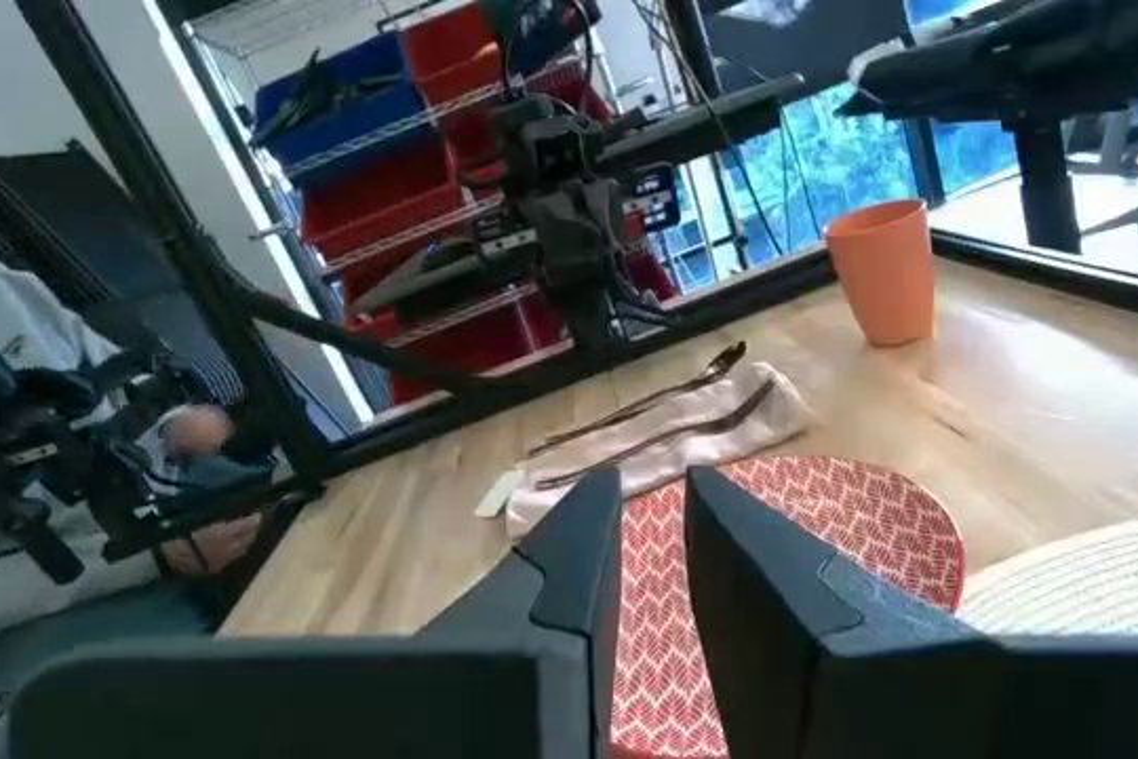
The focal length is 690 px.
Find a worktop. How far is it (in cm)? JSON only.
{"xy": [1103, 359], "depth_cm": 42.0}
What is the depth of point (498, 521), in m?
0.52
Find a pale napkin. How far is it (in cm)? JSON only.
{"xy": [664, 454], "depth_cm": 52.2}
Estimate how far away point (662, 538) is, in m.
0.41
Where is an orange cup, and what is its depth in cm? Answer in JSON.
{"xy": [890, 268], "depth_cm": 52.2}
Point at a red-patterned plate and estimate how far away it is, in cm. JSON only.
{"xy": [881, 519], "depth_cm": 35.1}
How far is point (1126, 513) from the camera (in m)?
0.31
